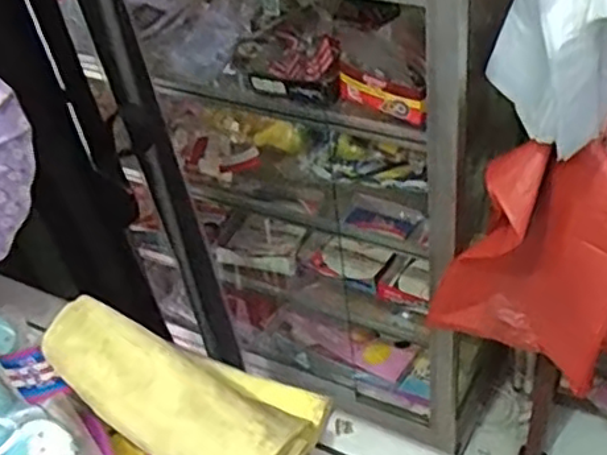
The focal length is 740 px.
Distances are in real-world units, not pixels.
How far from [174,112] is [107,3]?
550mm

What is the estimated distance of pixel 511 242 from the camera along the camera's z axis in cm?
103.0

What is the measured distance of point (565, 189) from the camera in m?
0.985

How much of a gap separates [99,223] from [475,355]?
844 millimetres

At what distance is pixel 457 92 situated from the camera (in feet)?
3.089

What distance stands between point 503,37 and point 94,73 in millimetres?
585

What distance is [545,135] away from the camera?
90.6 centimetres

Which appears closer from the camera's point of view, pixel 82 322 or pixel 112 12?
pixel 82 322

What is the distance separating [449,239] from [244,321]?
76.3cm

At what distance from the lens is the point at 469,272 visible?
111.5cm

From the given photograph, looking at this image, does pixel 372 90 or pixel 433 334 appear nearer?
pixel 372 90

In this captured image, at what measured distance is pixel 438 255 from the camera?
111.2 centimetres

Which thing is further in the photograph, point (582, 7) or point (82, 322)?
point (582, 7)

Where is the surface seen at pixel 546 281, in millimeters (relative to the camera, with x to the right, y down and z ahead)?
(374, 83, 1088)

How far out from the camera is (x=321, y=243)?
59.20 inches

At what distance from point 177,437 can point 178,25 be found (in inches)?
43.52

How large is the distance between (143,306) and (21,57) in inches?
20.48

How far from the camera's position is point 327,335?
4.970ft

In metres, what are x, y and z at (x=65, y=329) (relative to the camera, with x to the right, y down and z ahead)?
(-0.138, 0.061, 0.449)

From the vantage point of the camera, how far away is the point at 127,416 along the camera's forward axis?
43.0 centimetres

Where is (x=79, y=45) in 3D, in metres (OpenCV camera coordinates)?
(-0.302, -0.248, 1.073)

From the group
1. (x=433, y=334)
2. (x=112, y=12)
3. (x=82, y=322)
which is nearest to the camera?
(x=82, y=322)

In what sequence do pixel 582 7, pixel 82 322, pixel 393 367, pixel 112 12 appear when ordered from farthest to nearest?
pixel 393 367 > pixel 112 12 > pixel 582 7 > pixel 82 322
